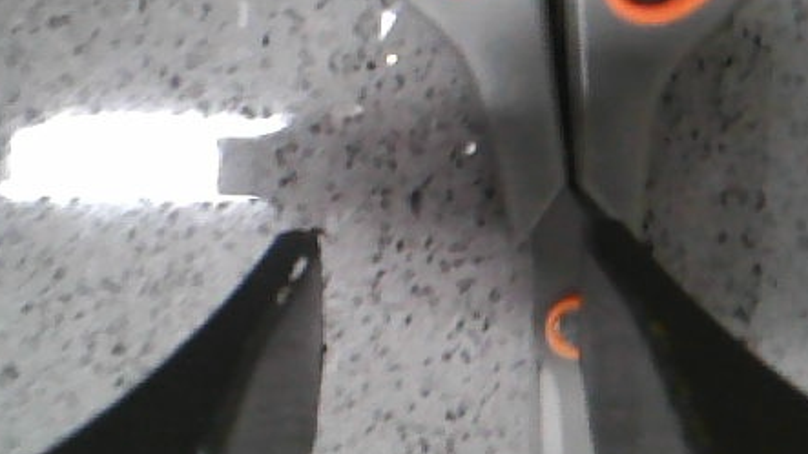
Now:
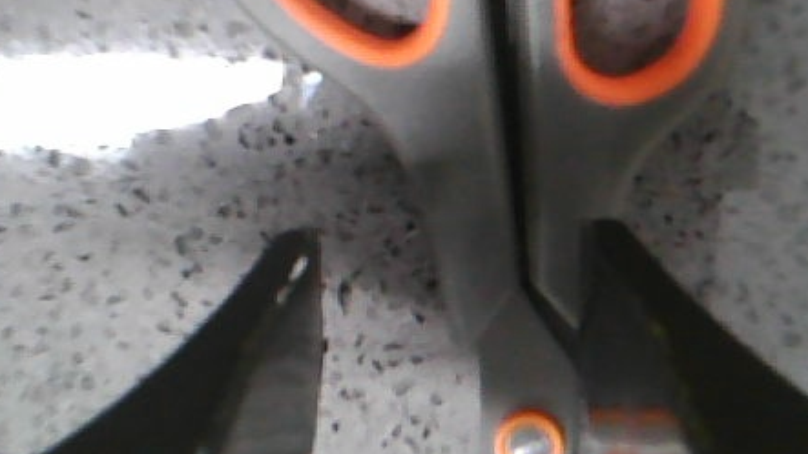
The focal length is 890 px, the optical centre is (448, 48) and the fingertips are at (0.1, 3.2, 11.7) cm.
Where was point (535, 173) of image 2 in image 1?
[579, 87]
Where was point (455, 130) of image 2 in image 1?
[510, 51]
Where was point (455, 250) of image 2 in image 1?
[511, 159]
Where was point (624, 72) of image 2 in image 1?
[653, 2]
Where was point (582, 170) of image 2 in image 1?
[618, 85]
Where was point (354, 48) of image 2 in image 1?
out of view
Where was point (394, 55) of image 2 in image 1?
out of view
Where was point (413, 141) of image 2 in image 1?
[476, 58]
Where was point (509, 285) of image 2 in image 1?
[558, 184]
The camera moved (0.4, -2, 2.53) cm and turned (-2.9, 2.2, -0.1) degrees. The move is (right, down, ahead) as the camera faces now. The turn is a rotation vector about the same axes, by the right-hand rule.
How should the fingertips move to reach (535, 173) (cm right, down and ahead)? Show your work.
Match in image 1: (579, 87)
Lens distortion: small
Corrected for the turn = (579, 87) rotated by (2.9, -2.2, 0.1) degrees = (544, 42)
Parallax in y = 42 - 173 = -131 px
Pixels from centre = 42 - 48 = -6 px
Depth = (focal length * move down - pixels from centre * move ahead) / parallax = (890 * (-2) - (-6) * 2.53) / (-131) = (-1780 - (-15.18)) / (-131) = -1764.82 / (-131) = 13.5 cm
Right of the camera = (x - centre x) * depth / focal length = (535 - 448) * 13.5 / 890 = 1.3 cm
Down from the camera = (y - centre y) * depth / focal length = (173 - 48) * 13.5 / 890 = 1.9 cm
Offset = (right, down, depth) - fingertips = (1.3, 1.9, 13.5) - (0.1, 3.2, 11.7) = (1.2, -1.3, 1.8) cm
If I closed now, would that point be between the fingertips? no
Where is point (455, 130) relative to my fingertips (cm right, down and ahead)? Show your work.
Match in image 1: (510, 51)
Lens distortion: small
Corrected for the turn = (510, 51) rotated by (2.9, -2.2, 0.1) degrees = (476, 6)
Parallax in y = 6 - 130 = -124 px
Pixels from centre = 6 - 48 = -42 px
Depth = (focal length * move down - pixels from centre * move ahead) / parallax = (890 * (-2) - (-42) * 2.53) / (-124) = (-1780 - (-106.26)) / (-124) = -1673.74 / (-124) = 13.5 cm
Right of the camera = (x - centre x) * depth / focal length = (455 - 448) * 13.5 / 890 = 0.1 cm
Down from the camera = (y - centre y) * depth / focal length = (130 - 48) * 13.5 / 890 = 1.2 cm
Offset = (right, down, depth) - fingertips = (0.1, 1.2, 13.5) - (0.1, 3.2, 11.7) = (0.0, -2.0, 1.8) cm
If I closed now, would that point be between the fingertips? no
